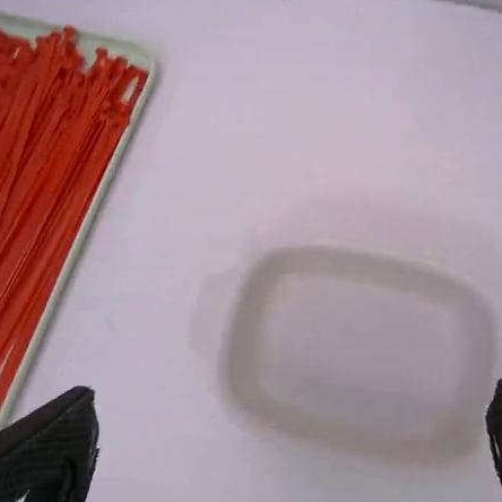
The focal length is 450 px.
Input: How far back from the lens is the dish @ (360, 349), in millimeters?
Output: Approximately 337 mm
Input: To aim at the tray @ (139, 58), where should the TCP go, across and up or down, in millimeters?
Output: Left by 148 mm and up by 51 mm
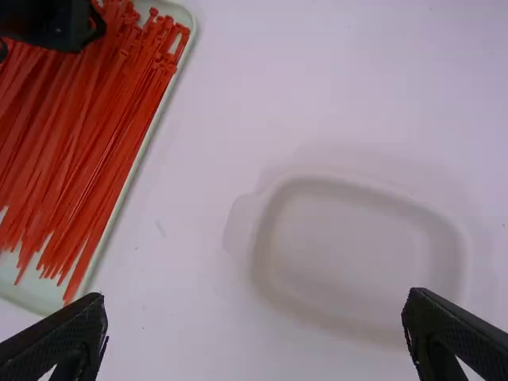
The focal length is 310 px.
Input: How far back from the lens is the white plastic container @ (357, 254), in millimeters?
Output: Approximately 311 mm
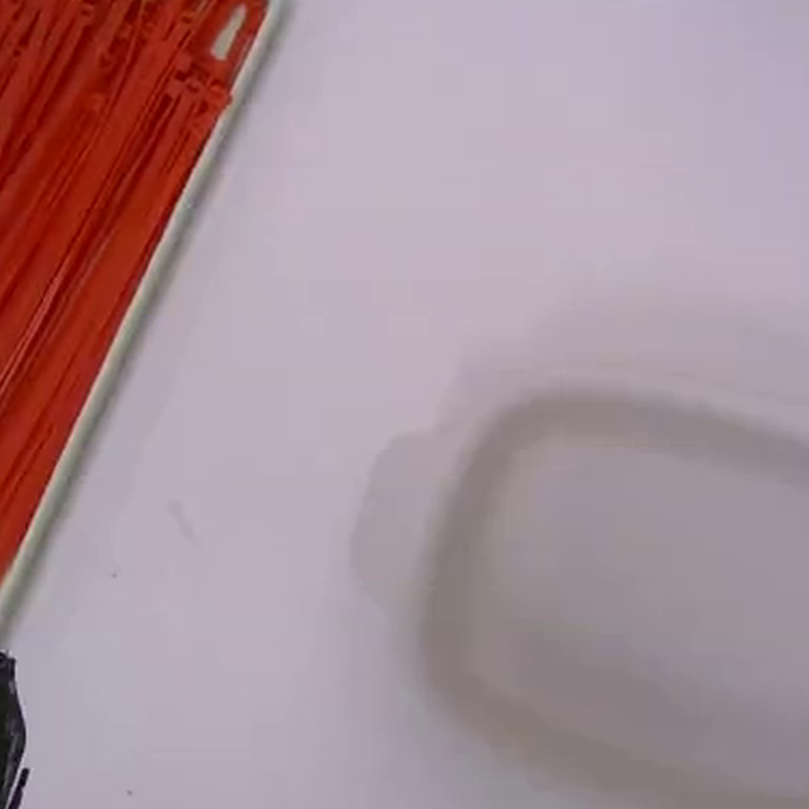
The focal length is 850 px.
Input: How far back from the lens is the container @ (702, 592), in millimeters?
Output: Approximately 314 mm
